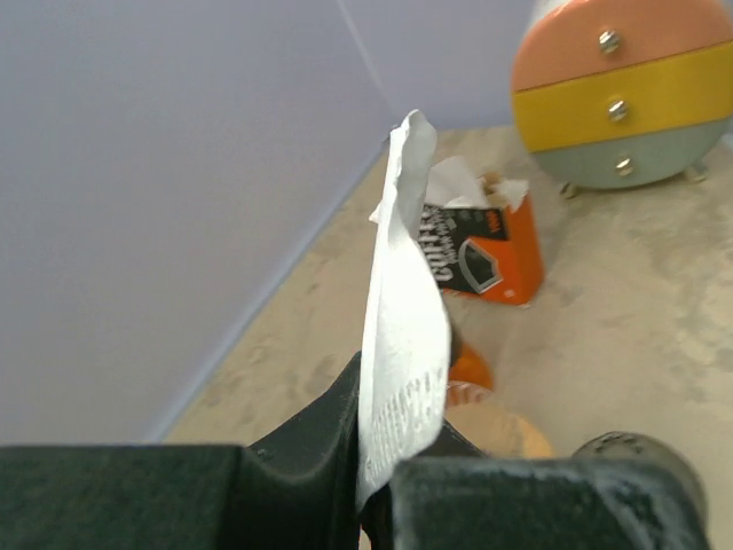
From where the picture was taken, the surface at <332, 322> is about 27.4 inches away.
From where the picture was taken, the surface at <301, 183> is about 34.3 inches away.
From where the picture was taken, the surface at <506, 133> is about 32.5 inches away.
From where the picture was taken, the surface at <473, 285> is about 23.1 inches away.
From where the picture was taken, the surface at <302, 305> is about 29.6 inches away.
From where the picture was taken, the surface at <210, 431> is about 25.9 inches away.
